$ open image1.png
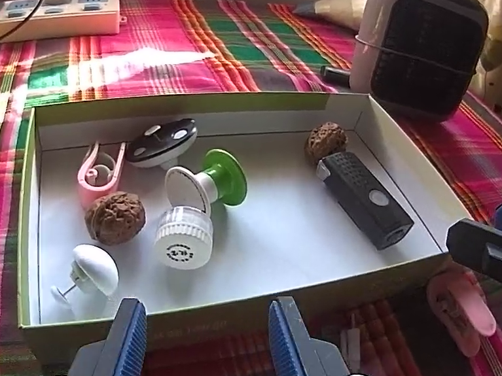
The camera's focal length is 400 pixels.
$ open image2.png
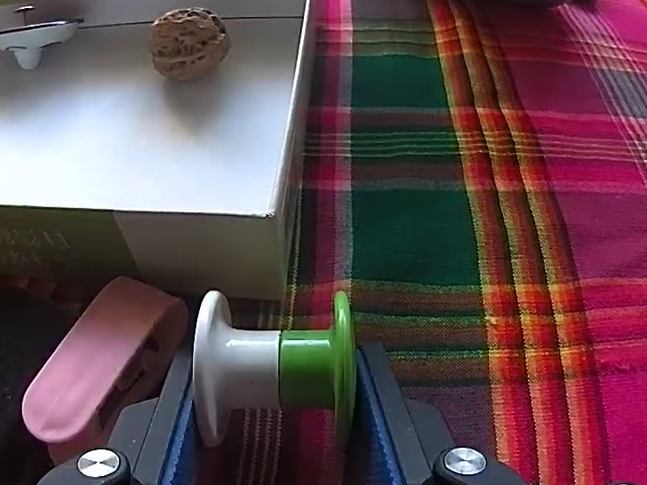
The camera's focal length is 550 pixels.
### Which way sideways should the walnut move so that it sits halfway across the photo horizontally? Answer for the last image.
right

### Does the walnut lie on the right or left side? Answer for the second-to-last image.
left

